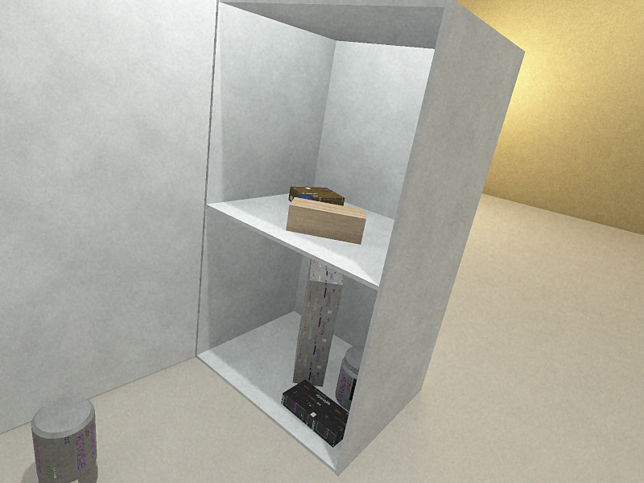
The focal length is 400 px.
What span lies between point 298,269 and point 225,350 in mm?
256

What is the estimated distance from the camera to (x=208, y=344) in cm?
82.7

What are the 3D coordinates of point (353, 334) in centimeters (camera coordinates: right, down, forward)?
(7.2, 21.1, 91.9)

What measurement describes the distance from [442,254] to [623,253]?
1994 mm

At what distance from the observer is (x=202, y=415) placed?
681 mm

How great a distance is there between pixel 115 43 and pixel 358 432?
2.102 ft

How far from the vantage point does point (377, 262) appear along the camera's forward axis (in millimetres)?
581

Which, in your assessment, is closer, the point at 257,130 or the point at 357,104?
the point at 257,130

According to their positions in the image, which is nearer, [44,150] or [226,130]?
[44,150]

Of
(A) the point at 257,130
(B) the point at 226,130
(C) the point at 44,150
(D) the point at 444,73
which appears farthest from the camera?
(A) the point at 257,130

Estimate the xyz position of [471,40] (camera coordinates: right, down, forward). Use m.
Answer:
(0.167, -0.225, 0.453)

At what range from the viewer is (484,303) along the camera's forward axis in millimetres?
1264

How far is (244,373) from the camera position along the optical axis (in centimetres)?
78.3

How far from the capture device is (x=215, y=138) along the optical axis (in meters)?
0.668

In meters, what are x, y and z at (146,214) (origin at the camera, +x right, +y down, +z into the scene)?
(-0.274, -0.042, 0.631)

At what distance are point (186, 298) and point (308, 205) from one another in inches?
11.79

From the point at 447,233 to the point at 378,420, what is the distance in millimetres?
331

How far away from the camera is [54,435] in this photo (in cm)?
46.8

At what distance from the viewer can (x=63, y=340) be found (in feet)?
1.992

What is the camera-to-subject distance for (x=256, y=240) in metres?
0.830

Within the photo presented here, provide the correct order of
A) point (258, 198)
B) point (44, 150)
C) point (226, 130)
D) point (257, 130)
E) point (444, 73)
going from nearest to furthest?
1. point (444, 73)
2. point (44, 150)
3. point (226, 130)
4. point (257, 130)
5. point (258, 198)

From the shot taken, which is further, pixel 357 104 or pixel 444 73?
pixel 357 104

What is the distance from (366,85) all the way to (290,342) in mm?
563
